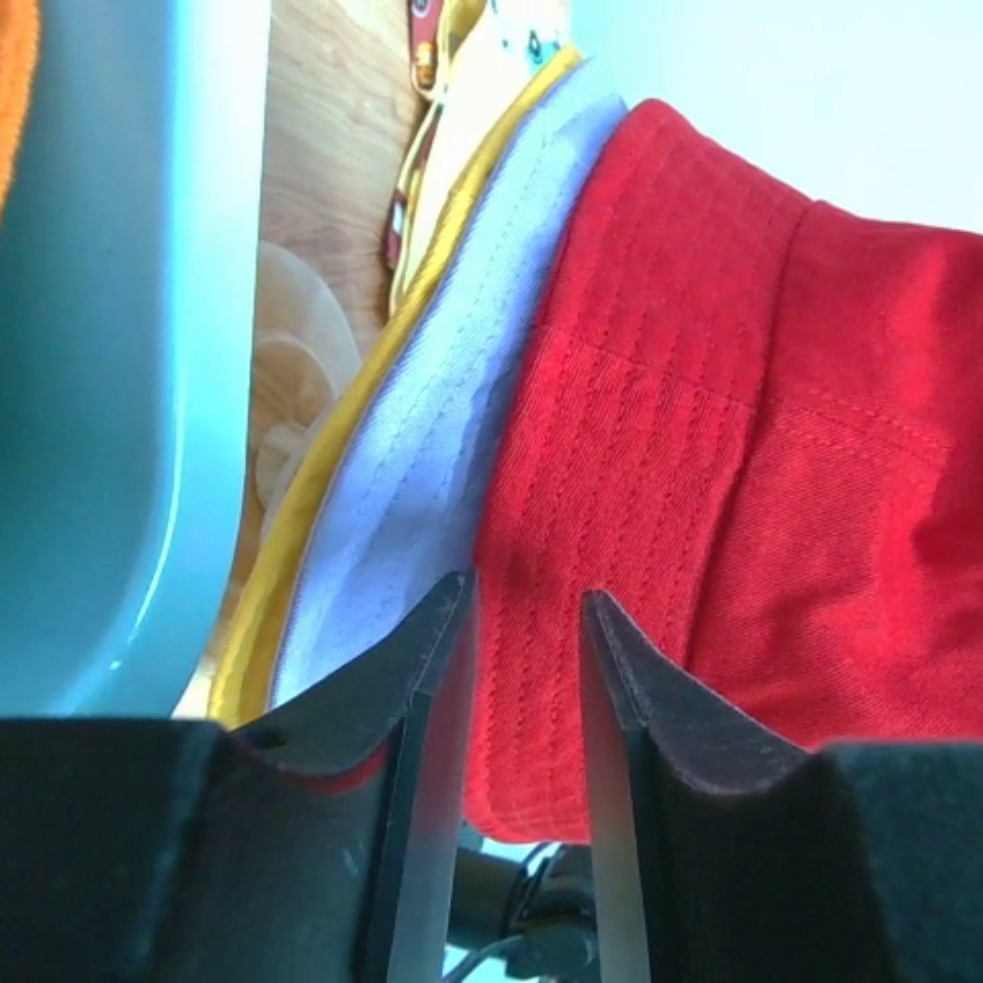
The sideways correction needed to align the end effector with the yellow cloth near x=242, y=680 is 57 mm to the left.
